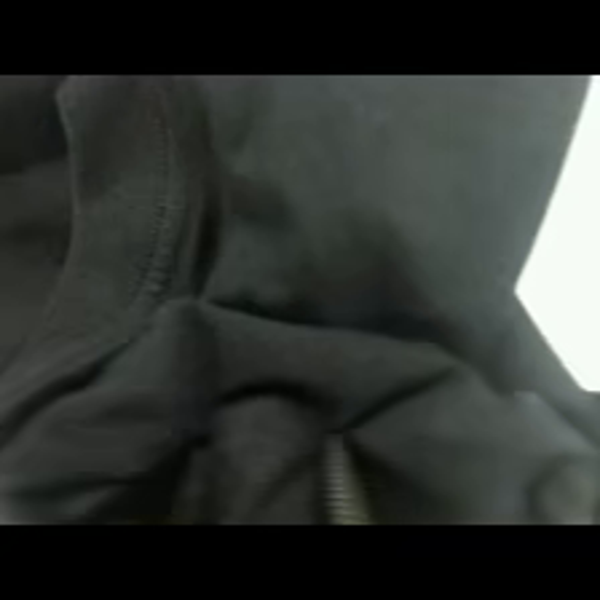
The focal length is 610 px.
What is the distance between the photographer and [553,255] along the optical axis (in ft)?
0.593

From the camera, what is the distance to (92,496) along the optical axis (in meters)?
0.135

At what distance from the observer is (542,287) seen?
0.183 metres

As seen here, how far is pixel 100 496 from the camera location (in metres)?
0.135
